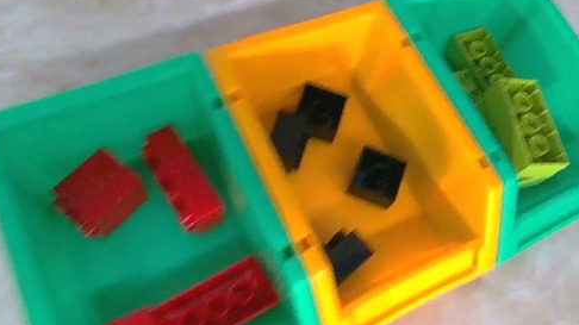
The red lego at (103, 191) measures 1.7 inches across.
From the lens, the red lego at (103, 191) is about 10.5 inches away.
